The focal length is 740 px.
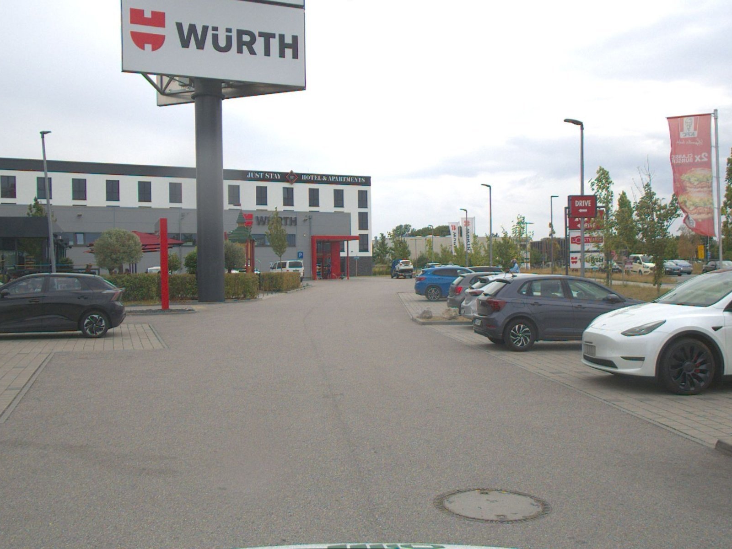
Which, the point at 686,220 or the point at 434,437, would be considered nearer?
the point at 434,437

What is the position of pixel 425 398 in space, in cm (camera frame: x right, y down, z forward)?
(73, 144, 904)

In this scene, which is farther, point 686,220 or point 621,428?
point 686,220

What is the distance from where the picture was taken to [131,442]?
6.64 meters

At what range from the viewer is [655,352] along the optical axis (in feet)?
31.1

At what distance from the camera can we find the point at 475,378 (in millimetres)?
10863

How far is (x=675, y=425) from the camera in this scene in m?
7.59

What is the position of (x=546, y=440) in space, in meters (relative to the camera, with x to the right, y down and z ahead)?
(1.66, 1.45, 6.84)

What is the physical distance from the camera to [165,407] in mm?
8465

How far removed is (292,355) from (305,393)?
454 centimetres

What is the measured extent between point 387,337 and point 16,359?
7.98 meters

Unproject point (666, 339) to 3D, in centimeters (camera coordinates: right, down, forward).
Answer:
(381, 78, 948)

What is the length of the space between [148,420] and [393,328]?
1278cm

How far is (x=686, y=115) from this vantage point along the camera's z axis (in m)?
25.0

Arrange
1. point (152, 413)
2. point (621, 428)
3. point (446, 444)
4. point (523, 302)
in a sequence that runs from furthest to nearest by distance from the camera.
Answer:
1. point (523, 302)
2. point (152, 413)
3. point (621, 428)
4. point (446, 444)

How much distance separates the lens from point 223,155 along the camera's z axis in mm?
33271

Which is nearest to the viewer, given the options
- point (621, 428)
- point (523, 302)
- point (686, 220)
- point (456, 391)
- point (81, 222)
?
point (621, 428)

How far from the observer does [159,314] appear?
2572 cm

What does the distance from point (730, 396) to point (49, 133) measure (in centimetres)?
2307

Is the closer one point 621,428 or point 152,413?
point 621,428

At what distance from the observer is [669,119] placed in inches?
992

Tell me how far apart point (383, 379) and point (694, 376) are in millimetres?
4134

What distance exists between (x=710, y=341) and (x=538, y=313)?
503 centimetres
